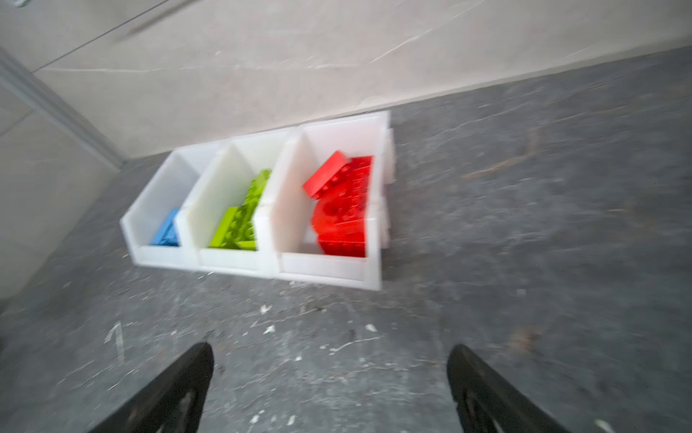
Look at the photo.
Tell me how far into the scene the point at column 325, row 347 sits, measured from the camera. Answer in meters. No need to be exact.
0.24 m
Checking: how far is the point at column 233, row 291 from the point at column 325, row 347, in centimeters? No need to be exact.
14 cm
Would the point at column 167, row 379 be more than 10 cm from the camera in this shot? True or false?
False
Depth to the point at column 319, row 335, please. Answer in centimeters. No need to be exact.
25 cm
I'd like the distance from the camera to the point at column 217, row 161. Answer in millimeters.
341 mm
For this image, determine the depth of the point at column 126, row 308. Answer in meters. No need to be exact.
0.36 m
